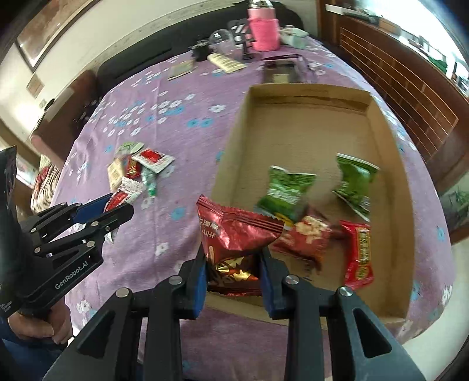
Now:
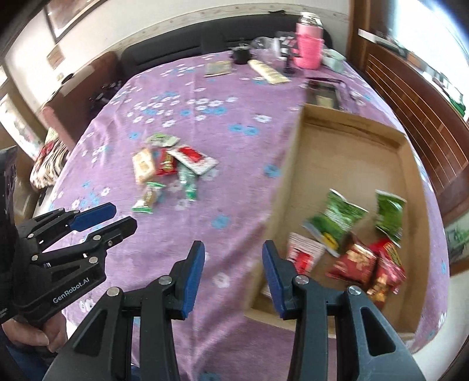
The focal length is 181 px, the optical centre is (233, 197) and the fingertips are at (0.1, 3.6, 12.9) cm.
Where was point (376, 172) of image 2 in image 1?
[340, 139]
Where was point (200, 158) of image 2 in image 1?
[158, 158]
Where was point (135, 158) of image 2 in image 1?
[109, 169]
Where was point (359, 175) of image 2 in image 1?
[319, 145]
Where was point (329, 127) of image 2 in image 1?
[284, 102]
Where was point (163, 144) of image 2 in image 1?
[129, 151]
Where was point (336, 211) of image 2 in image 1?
[279, 187]
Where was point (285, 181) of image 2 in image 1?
[228, 164]
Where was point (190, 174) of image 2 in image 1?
[150, 174]
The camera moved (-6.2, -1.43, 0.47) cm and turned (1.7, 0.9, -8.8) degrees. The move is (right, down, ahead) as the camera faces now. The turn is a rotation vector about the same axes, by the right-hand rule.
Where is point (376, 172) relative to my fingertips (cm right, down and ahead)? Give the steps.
Match in image 1: (340, 139)
Lens distortion: too large to triangulate
Depth ≈ 20.7 cm
Right of the camera ≈ 21.5 cm
Down from the camera ≈ -3.8 cm
Offset = (right, down, depth) - fingertips = (21.5, -3.8, 20.7) - (0.1, 3.6, 12.9) = (21.4, -7.4, 7.8) cm
Between the fingers? no
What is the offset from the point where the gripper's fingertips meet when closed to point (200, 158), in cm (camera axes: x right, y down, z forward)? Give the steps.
Match in image 1: (158, 158)
Lens distortion: too large to triangulate
Depth ≈ 25.7 cm
Right of the camera ≈ -4.9 cm
Down from the camera ≈ -5.7 cm
Offset = (right, down, depth) - fingertips = (-4.9, -5.7, 25.7) - (0.1, 3.6, 12.9) = (-5.0, -9.3, 12.8) cm
Between the fingers? no
